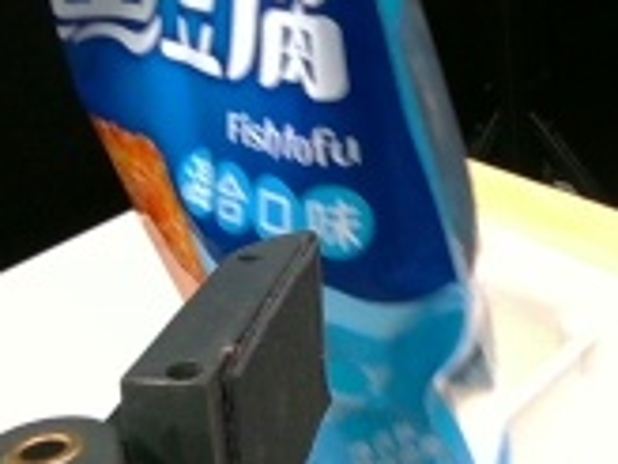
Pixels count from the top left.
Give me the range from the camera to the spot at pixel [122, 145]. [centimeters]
23.7 centimeters.
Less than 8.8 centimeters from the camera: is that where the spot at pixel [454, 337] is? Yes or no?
No.
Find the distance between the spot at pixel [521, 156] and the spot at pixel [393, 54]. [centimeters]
153.9 centimeters.
